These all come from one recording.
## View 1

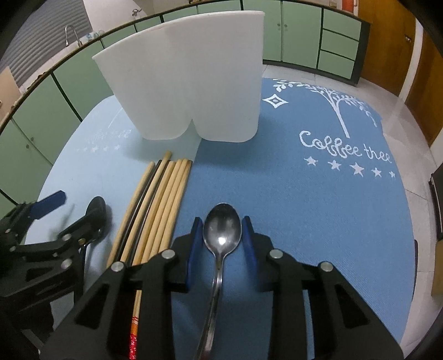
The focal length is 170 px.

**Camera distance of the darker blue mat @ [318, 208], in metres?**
Approx. 0.121 m

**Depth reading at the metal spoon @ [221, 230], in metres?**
Approx. 0.117 m

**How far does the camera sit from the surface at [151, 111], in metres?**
Approx. 0.145 m

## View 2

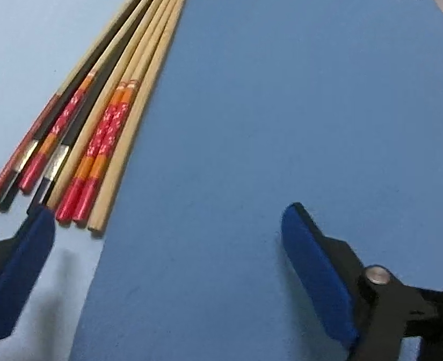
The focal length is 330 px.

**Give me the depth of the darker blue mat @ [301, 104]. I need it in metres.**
Approx. 0.173 m

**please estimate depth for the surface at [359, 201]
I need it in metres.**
Approx. 0.142 m

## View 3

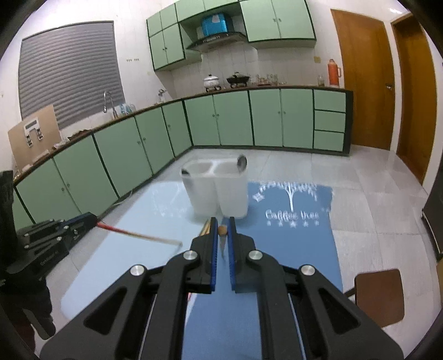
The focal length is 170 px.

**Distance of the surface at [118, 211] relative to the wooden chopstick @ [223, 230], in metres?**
Approx. 1.621 m

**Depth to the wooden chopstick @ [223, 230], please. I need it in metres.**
Approx. 0.121 m

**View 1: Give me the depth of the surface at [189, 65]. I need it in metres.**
Approx. 0.099 m

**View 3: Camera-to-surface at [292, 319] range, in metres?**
Approx. 0.040 m

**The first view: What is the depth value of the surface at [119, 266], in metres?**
Approx. 0.062 m

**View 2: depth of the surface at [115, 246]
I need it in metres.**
Approx. 0.131 m

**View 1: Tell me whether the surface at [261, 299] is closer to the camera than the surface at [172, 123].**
Yep

